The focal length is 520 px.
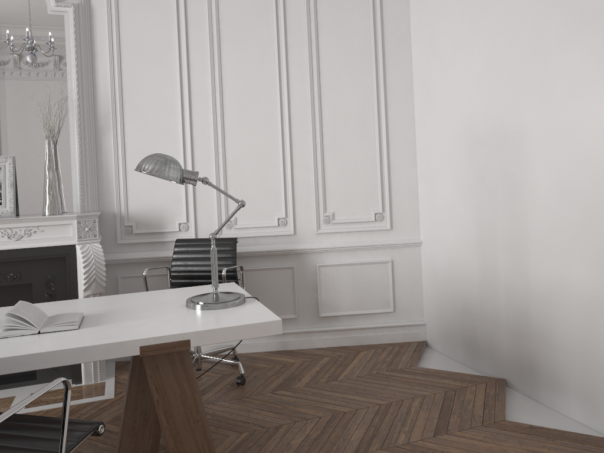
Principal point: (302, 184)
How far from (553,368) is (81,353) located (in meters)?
2.45

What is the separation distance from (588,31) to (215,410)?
284 cm

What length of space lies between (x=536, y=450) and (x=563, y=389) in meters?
0.55

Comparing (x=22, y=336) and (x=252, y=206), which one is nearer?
(x=22, y=336)

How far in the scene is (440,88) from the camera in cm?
377

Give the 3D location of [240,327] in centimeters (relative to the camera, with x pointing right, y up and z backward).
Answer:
(-23, -55, -200)

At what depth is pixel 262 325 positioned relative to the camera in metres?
2.03

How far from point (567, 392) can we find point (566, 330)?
1.11 feet

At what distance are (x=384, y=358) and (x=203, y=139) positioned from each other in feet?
6.91

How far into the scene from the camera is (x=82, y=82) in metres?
3.89

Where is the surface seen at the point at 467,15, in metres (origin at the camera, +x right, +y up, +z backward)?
(1.09, 1.12, -3.45)

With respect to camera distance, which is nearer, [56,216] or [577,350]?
[577,350]

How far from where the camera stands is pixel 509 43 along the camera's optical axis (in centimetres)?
309

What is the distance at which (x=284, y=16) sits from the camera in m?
4.05

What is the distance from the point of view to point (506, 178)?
10.4ft

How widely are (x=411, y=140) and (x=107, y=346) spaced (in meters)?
2.90

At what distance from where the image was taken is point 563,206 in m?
2.78

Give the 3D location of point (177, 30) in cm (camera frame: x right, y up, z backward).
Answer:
(-95, 117, -398)

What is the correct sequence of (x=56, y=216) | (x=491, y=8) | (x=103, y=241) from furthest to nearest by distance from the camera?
(x=103, y=241) > (x=56, y=216) > (x=491, y=8)

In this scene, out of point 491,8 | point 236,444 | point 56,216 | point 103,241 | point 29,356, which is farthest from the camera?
point 103,241

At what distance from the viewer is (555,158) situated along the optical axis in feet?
9.22

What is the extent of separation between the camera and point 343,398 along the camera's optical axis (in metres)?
3.08

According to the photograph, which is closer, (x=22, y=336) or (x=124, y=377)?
(x=22, y=336)
